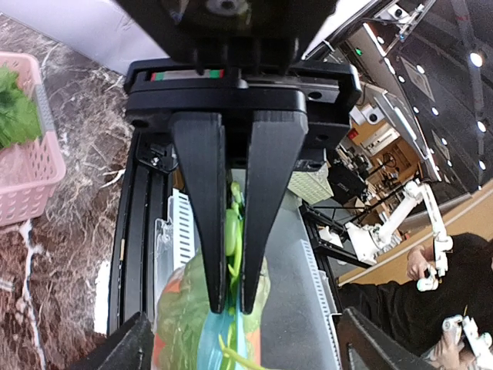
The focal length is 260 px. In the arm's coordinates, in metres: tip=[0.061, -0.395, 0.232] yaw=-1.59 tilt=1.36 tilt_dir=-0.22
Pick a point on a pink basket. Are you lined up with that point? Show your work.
Pink basket: at (25, 196)
Going straight down, the gripper lands at: (240, 328)
Error right in the image ~ -0.132 m
Error up in the image ~ 0.103 m
Image right, in the arm's axes = (cos(yaw), sin(yaw)) = (cos(-1.59), sin(-1.59)) = (-0.019, -1.000)
Image up, in the arm's axes = (-sin(yaw), cos(yaw)) = (1.000, -0.019)
Move = error right * image right + error up * image up = -0.132 * (-0.019, -1.000) + 0.103 * (1.000, -0.019) = (0.106, 0.130) m
New position = tip + move = (0.061, -0.395) + (0.106, 0.130) = (0.167, -0.265) m
Length of the move = sqrt(0.106**2 + 0.130**2) = 0.168 m
Lined up (within 0.02 m)? 0.168 >= 0.02, so no
